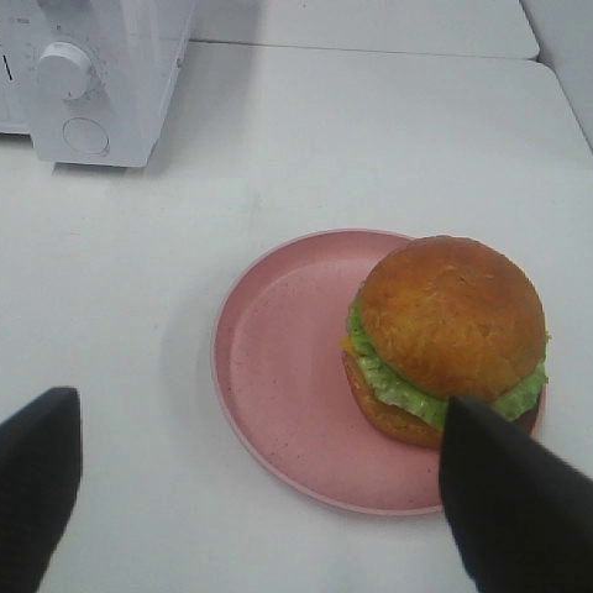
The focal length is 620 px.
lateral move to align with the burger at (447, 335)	10 centimeters right
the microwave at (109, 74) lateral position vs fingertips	11 centimeters left
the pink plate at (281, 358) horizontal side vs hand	right
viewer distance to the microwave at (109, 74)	45 centimeters
